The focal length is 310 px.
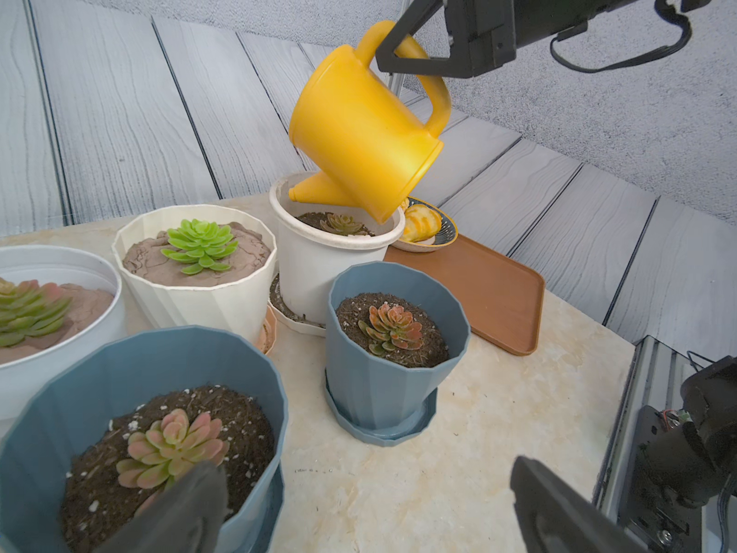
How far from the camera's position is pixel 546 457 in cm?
35.8

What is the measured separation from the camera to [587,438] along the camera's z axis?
39.5cm

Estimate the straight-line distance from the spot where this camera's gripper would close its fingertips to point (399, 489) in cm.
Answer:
24.1

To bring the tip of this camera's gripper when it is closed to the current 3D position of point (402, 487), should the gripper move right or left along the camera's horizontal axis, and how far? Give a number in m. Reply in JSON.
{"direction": "right", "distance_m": 0.035}

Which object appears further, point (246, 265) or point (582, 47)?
point (582, 47)

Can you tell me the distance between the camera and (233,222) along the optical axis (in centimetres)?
33.2

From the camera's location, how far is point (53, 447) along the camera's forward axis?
16.4cm

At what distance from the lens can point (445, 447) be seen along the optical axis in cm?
33.2

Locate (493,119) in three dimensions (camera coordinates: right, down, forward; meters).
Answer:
(0.266, -0.313, 0.689)

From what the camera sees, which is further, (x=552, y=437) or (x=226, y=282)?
(x=552, y=437)

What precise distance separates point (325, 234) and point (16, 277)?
251 mm

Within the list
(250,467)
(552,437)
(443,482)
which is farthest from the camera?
(552,437)

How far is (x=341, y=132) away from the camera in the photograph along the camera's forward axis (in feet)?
0.869

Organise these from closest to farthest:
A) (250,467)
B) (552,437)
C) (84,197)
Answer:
(250,467), (552,437), (84,197)

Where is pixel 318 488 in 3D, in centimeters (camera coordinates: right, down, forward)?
(-4.6, 18.0, 27.0)

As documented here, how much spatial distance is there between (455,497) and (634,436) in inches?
10.79

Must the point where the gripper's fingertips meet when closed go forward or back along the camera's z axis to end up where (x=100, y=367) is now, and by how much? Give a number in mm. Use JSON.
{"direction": "forward", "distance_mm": 93}

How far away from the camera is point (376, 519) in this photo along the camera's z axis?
0.868ft

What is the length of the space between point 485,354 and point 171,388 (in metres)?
0.398

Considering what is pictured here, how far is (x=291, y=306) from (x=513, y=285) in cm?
43.9

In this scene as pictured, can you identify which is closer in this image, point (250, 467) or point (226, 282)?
point (250, 467)

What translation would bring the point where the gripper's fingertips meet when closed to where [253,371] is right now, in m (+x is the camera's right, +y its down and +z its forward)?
(-0.083, 0.011, 0.131)

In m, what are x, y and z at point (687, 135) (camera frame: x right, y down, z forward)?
(0.497, -0.207, 0.513)

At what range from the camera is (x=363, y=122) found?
0.860ft

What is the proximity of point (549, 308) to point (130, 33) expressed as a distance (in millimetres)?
775

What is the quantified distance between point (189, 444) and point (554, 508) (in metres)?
0.205

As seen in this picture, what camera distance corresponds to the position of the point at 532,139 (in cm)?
65.3
